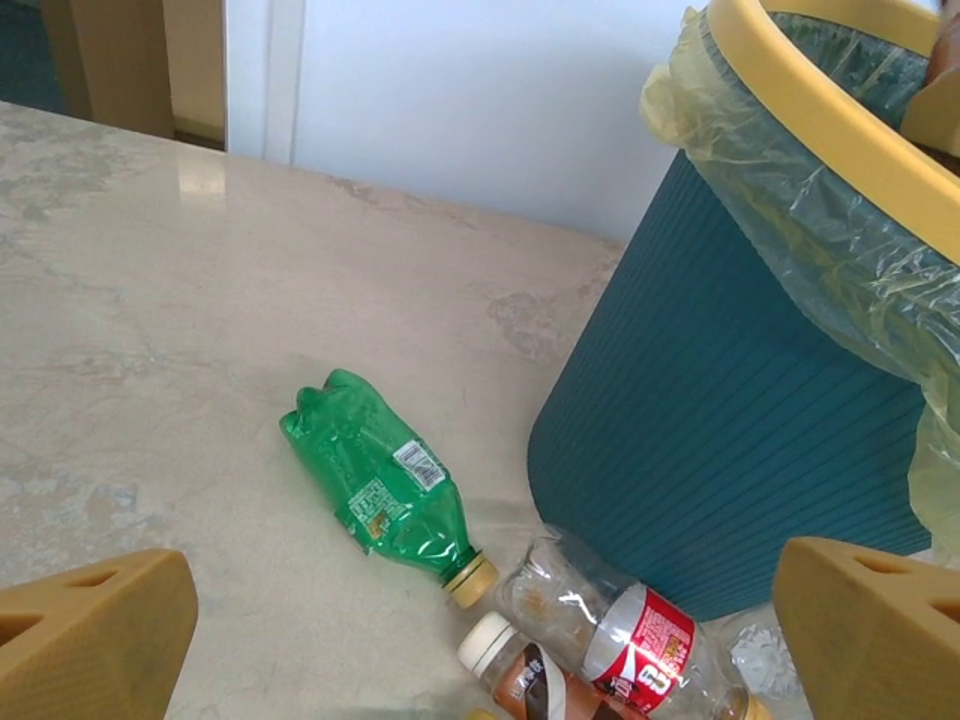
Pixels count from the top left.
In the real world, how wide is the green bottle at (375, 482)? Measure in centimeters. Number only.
6.5
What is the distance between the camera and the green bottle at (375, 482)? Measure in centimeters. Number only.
34.4
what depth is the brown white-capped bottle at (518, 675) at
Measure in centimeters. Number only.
29.8
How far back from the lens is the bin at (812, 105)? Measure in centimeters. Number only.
16.7
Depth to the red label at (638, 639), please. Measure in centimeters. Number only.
30.4
